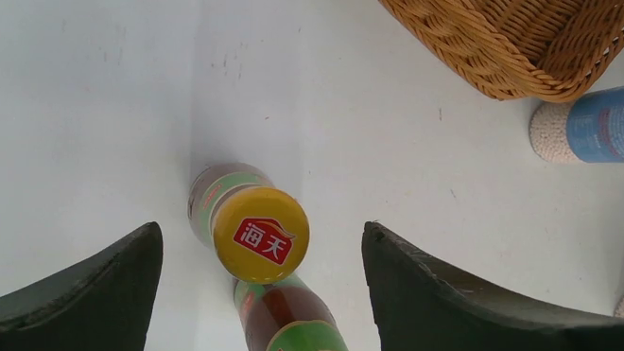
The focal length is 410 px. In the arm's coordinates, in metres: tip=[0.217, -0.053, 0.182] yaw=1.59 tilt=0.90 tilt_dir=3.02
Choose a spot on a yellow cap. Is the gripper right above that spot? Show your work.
Yellow cap: at (260, 234)
Spot straight below the gripper: (261, 231)
Gap right in the image: about -0.003 m
Gap up in the image: about 0.001 m
Image right, in the arm's axes = (cos(yaw), sin(yaw)) = (cos(1.59), sin(1.59)) = (-0.019, 1.000)
Image up, in the arm's axes = (-sin(yaw), cos(yaw)) = (-1.000, -0.019)
Move = gap right * image right + gap up * image up = -0.003 * (-0.019, 1.000) + 0.001 * (-1.000, -0.019) = (-0.001, -0.003) m
New position = tip + move = (0.217, -0.053) + (-0.001, -0.003) = (0.216, -0.056) m
Distance to move = sqrt((-0.001)^2 + (-0.003)^2) = 0.003 m
Lined up (within 0.02 m)? 0.003 < 0.02, so yes
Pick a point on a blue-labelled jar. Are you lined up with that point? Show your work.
Blue-labelled jar: at (600, 126)
Spot straight below the gripper: (261, 231)
Gap right in the image: about 0.275 m
Gap up in the image: about 0.059 m
Image right, in the arm's axes = (cos(yaw), sin(yaw)) = (cos(1.59), sin(1.59)) = (-0.019, 1.000)
Image up, in the arm's axes = (-sin(yaw), cos(yaw)) = (-1.000, -0.019)
Move = gap right * image right + gap up * image up = 0.275 * (-0.019, 1.000) + 0.059 * (-1.000, -0.019) = (-0.064, 0.274) m
New position = tip + move = (0.217, -0.053) + (-0.064, 0.274) = (0.153, 0.221) m
Distance to move = sqrt((-0.064)^2 + 0.274^2) = 0.281 m
Lined up (within 0.02 m)? 0.281 >= 0.02, so no
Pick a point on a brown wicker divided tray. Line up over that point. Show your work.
Brown wicker divided tray: at (515, 68)
Spot straight below the gripper: (261, 231)
Gap right in the image: about 0.206 m
Gap up in the image: about 0.100 m
Image right, in the arm's axes = (cos(yaw), sin(yaw)) = (cos(1.59), sin(1.59)) = (-0.019, 1.000)
Image up, in the arm's axes = (-sin(yaw), cos(yaw)) = (-1.000, -0.019)
Move = gap right * image right + gap up * image up = 0.206 * (-0.019, 1.000) + 0.100 * (-1.000, -0.019) = (-0.104, 0.204) m
New position = tip + move = (0.217, -0.053) + (-0.104, 0.204) = (0.113, 0.151) m
Distance to move = sqrt((-0.104)^2 + 0.204^2) = 0.229 m
Lined up before moving (within 0.02 m)? 0.229 >= 0.02, so no
